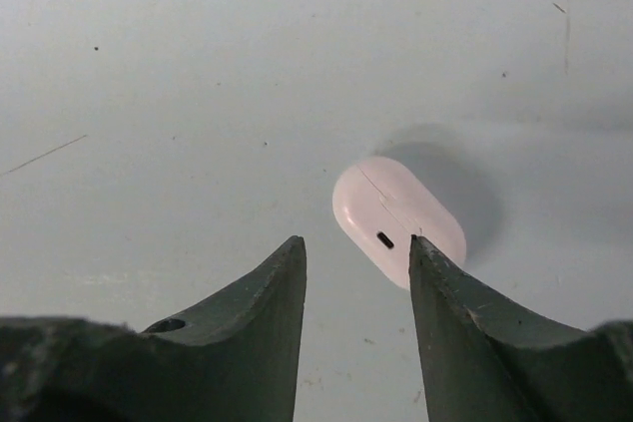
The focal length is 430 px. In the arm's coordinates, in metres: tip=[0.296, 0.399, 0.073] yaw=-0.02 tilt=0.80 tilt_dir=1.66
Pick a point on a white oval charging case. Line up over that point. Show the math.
White oval charging case: at (385, 208)
Going straight down, the gripper lands at: (367, 227)
Offset right in the picture ~ 0.008 m
Offset up in the picture ~ 0.008 m
Picture right, in the arm's axes = (cos(yaw), sin(yaw)) = (cos(-0.02), sin(-0.02)) = (1.000, -0.020)
Picture up, in the arm's axes = (-sin(yaw), cos(yaw)) = (0.020, 1.000)
Move = offset right * picture right + offset up * picture up = 0.008 * (1.000, -0.020) + 0.008 * (0.020, 1.000) = (0.008, 0.008) m
Target = tip + move = (0.296, 0.399) + (0.008, 0.008) = (0.304, 0.407) m
Distance to move = sqrt(0.008**2 + 0.008**2) = 0.011 m
Lined up already (within 0.02 m)? 0.011 < 0.02, so yes
